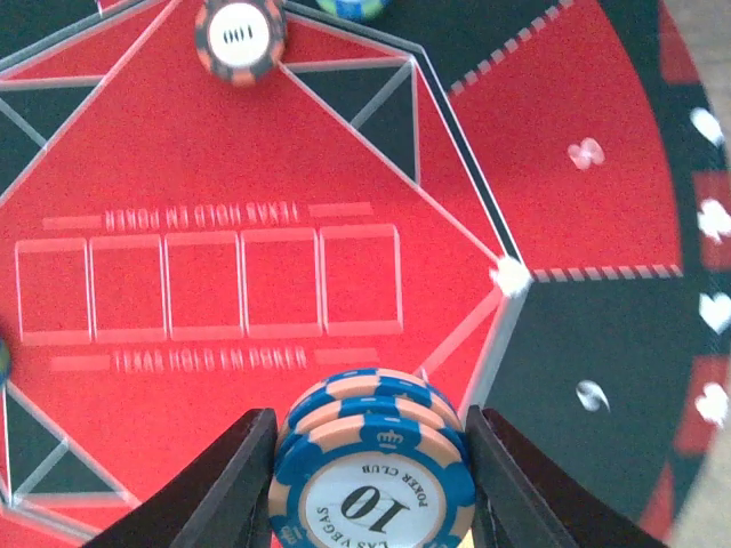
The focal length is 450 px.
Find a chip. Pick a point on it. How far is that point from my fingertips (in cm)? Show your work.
Where the fingertips would meet: at (370, 434), depth ≈ 9.5 cm
Chip: at (369, 480), depth ≈ 8.3 cm
Ahead = object depth - fingertip depth = 8.3 - 9.5 = -1.2 cm
Right of the fingertips ≈ 0.0 cm
Down from the fingertips ≈ 0.4 cm
Straight-line distance = √(ahead² + right² + down²) = √((-1.2)² + 0.0² + 0.4²) = 1.3 cm
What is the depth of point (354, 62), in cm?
20.0
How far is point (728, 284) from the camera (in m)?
0.196
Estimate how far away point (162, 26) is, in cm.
20.3
